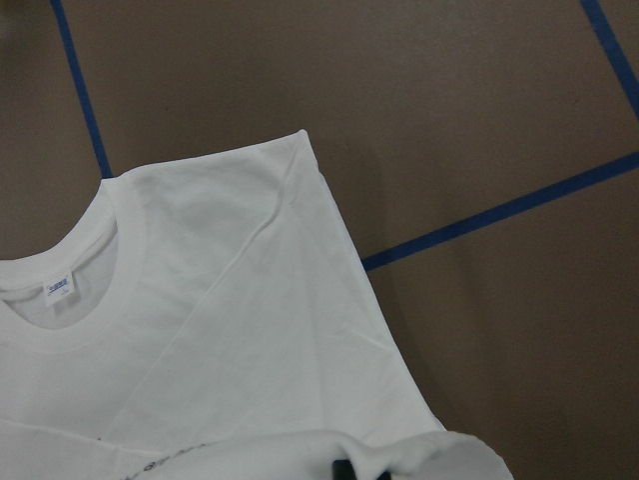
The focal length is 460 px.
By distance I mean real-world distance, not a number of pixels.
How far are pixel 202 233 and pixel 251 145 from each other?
0.269 feet

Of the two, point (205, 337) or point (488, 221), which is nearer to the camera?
point (488, 221)

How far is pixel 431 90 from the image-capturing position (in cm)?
34.1

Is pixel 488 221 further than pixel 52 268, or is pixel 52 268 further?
pixel 52 268

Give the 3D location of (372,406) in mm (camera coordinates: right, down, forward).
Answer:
(37, 120, 330)

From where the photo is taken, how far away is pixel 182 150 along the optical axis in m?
0.392

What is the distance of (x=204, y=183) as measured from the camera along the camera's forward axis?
38.1cm

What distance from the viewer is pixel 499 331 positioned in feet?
1.039

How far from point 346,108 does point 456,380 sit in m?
0.215

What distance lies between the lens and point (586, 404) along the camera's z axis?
30.1 cm

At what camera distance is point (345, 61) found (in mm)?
360

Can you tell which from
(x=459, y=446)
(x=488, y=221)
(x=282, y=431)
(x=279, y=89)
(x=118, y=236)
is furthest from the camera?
(x=118, y=236)

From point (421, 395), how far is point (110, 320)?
0.264 m

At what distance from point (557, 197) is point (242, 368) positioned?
26.1 cm

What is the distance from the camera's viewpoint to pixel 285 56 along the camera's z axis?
373 mm

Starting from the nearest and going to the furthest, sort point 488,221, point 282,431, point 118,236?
1. point 488,221
2. point 282,431
3. point 118,236

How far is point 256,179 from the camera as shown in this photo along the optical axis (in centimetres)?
36.8

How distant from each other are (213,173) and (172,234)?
0.202 ft

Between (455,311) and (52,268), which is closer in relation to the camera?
(455,311)

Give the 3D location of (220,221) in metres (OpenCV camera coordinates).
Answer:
(-0.082, -0.014, 0.374)

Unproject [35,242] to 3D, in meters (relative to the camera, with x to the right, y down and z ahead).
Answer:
(-0.263, 0.004, 0.424)

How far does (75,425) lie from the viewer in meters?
0.397

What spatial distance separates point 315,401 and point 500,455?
0.432 feet
